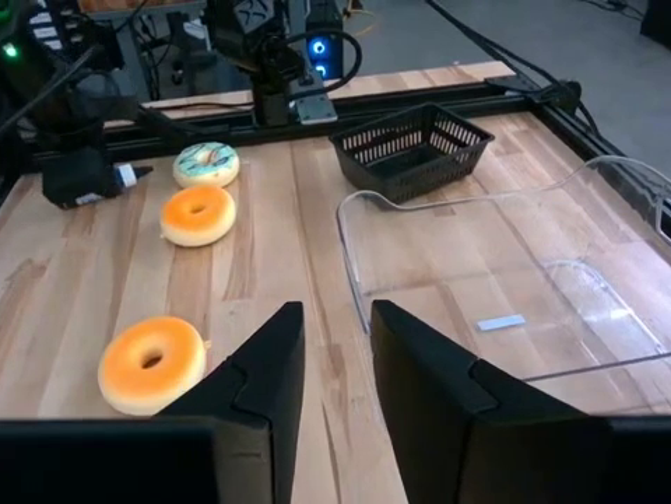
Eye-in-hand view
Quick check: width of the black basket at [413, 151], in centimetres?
16.3 cm
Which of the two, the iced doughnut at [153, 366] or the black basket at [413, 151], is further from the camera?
the black basket
